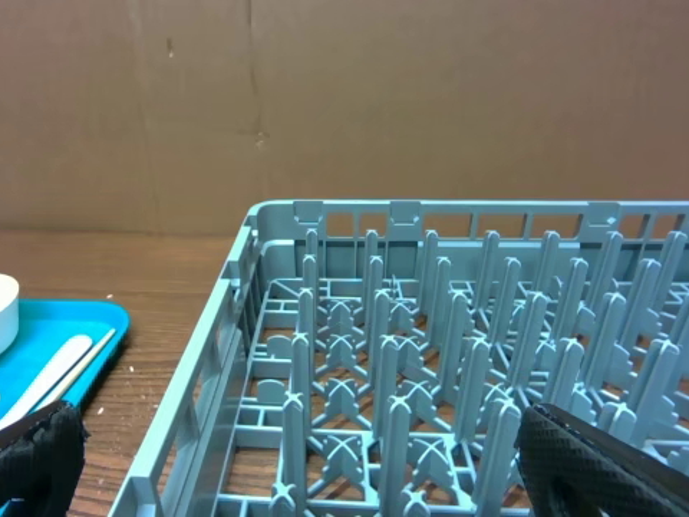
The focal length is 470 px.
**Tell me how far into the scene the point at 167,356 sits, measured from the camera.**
Roughly 397 millimeters

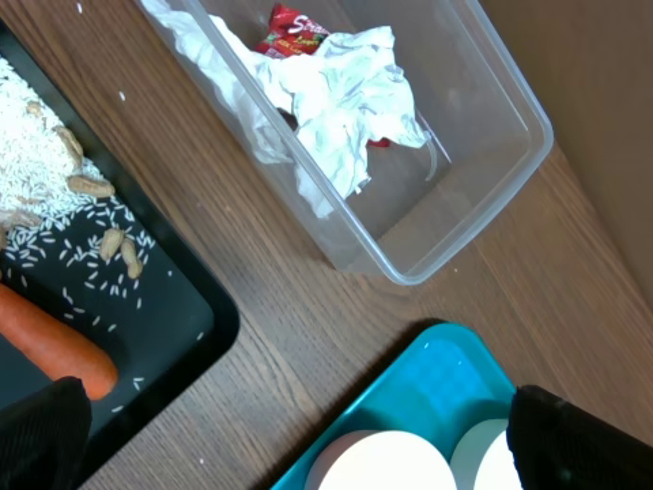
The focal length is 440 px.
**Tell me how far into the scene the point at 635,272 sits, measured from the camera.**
Roughly 518 millimeters

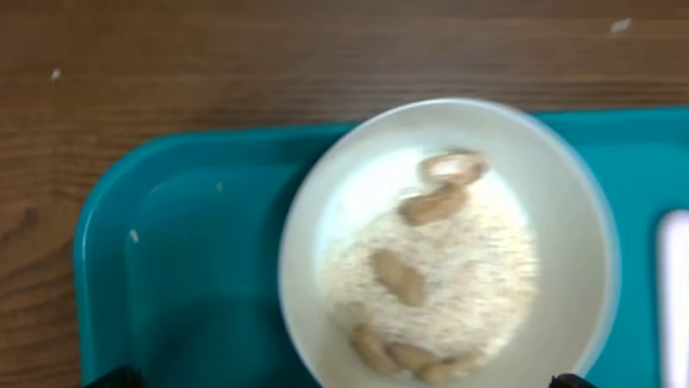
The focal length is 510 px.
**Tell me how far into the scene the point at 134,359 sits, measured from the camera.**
Roughly 211 millimeters

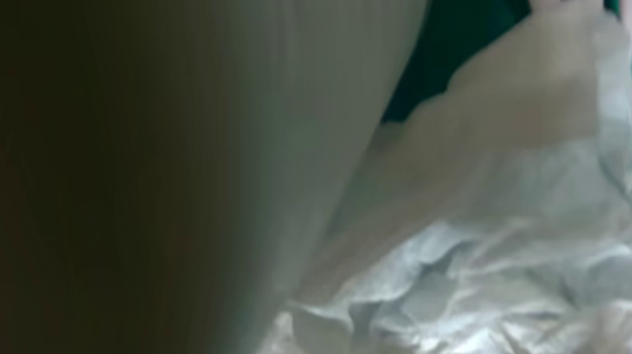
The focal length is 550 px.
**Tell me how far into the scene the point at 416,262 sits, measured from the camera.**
Roughly 93 millimeters

